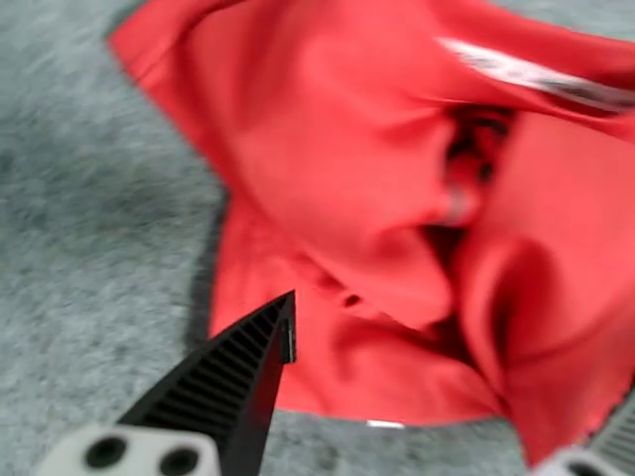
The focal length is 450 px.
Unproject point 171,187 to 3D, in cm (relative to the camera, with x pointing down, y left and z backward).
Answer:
(-2.1, 5.9, -18.2)

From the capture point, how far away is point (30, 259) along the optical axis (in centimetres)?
17.3

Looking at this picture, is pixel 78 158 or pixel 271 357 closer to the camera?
pixel 271 357

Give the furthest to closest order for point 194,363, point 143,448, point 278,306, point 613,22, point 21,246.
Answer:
1. point 613,22
2. point 21,246
3. point 278,306
4. point 194,363
5. point 143,448

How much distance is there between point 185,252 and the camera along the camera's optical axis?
18.1cm

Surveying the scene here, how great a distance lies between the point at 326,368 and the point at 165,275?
0.244 ft

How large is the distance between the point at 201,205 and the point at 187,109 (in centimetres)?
3.9

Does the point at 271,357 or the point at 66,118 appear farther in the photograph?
the point at 66,118

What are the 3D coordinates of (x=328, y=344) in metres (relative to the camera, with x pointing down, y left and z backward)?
(0.042, -0.005, -0.178)

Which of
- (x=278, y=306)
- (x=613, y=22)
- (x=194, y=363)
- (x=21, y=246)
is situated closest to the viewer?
(x=194, y=363)

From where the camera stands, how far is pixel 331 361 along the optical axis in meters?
0.177

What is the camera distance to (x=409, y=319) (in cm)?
17.6

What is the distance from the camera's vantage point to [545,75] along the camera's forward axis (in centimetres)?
18.5

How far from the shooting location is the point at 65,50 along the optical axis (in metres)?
0.180

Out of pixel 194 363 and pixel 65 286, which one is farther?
pixel 65 286

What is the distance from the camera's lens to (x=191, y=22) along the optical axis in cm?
18.2

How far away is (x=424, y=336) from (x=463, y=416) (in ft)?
0.117

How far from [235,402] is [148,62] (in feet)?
0.486

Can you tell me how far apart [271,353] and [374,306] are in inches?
3.06

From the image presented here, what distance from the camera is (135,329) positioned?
0.177 meters

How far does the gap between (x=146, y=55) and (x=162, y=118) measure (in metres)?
0.026

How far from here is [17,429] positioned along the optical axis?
0.169 meters

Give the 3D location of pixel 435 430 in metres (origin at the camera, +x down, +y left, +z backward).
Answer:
(0.081, -0.050, -0.189)
